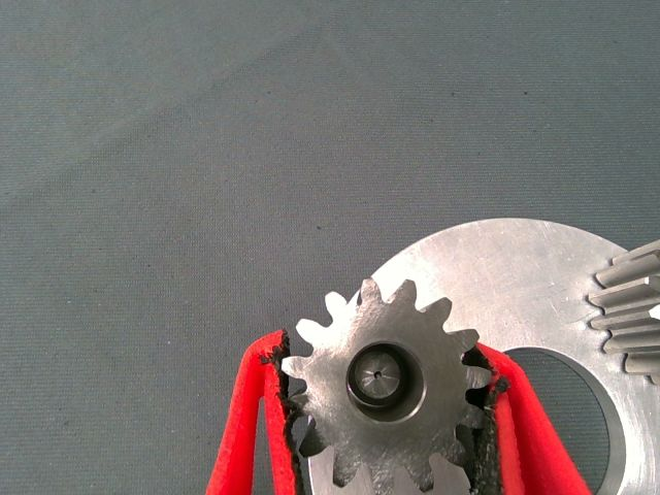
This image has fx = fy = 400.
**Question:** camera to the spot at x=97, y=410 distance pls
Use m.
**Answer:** 0.119 metres

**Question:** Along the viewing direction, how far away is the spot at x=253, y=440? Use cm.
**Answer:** 7.1 centimetres

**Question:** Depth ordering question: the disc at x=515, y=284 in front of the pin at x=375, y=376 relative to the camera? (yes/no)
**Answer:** no

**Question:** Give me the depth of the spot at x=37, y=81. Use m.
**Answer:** 0.151 metres

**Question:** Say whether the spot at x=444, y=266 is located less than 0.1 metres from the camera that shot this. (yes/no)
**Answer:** no

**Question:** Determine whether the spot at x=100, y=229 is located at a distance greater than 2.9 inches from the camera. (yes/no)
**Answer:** yes

